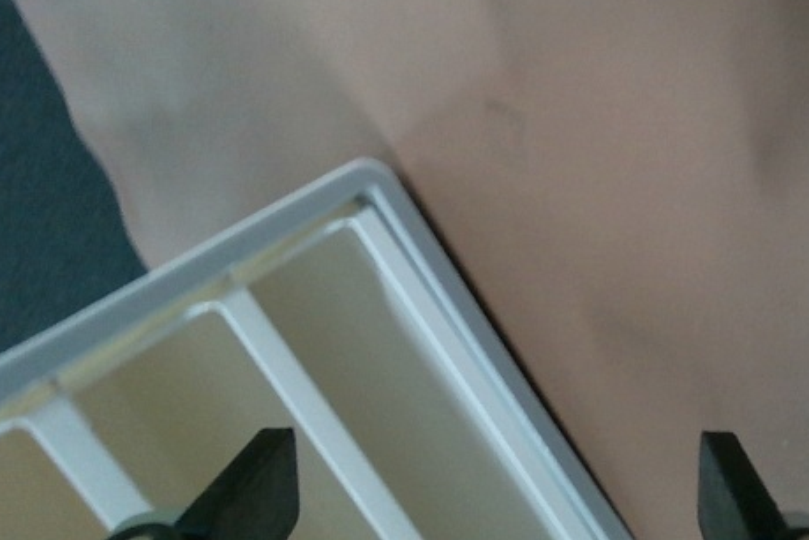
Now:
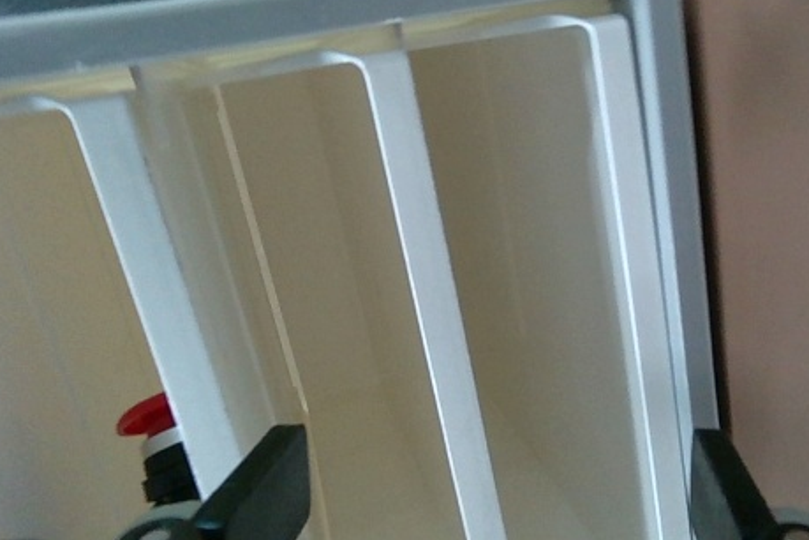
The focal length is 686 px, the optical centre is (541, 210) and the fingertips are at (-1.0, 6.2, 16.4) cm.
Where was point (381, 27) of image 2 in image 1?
[217, 279]
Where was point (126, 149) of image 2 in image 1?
[77, 429]
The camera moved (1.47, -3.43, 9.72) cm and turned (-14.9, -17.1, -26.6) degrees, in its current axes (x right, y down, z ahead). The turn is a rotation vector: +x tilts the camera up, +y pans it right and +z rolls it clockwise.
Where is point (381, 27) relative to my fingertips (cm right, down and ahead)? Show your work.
Match in image 1: (217, 279)
Lens distortion: small
Corrected for the turn = (217, 279) rotated by (14.9, 17.1, 26.6) degrees = (474, 7)
Parallax in x = 474 - 381 = 93 px
Pixels from centre = 474 - 541 = -67 px
Depth = (focal length · move right - pixels from centre · move ahead) / parallax = (686 · 1.47 - (-67) · 9.72) / 93 = (1008.42 - (-651.24)) / 93 = 1659.66 / 93 = 17.8 cm
Right of the camera = (x - centre x) · depth / focal length = (381 - 541) · 17.8 / 686 = -4.2 cm
Down from the camera = (y - centre y) · depth / focal length = (27 - 210) · 17.8 / 686 = -4.7 cm
Offset = (right, down, depth) - fingertips = (-4.2, -4.7, 17.8) - (-1.0, 6.2, 16.4) = (-3.2, -10.9, 1.4) cm
Would closing now pinch that exact spot? no
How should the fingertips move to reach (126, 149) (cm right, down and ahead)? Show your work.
Match in image 1: (77, 429)
Lens distortion: small
Corrected for the turn = (77, 429) rotated by (14.9, 17.1, 26.6) degrees = (328, 80)
Parallax in x = 328 - 126 = 202 px
Pixels from centre = 328 - 541 = -213 px
Depth = (focal length · move right - pixels from centre · move ahead) / parallax = (686 · 1.47 - (-213) · 9.72) / 202 = (1008.42 - (-2070.36)) / 202 = 3078.78 / 202 = 15.2 cm
Right of the camera = (x - centre x) · depth / focal length = (126 - 541) · 15.2 / 686 = -9.2 cm
Down from the camera = (y - centre y) · depth / focal length = (149 - 210) · 15.2 / 686 = -1.4 cm
Offset = (right, down, depth) - fingertips = (-9.2, -1.4, 15.2) - (-1.0, 6.2, 16.4) = (-8.2, -7.6, -1.2) cm
Would closing now pinch that exact spot? no
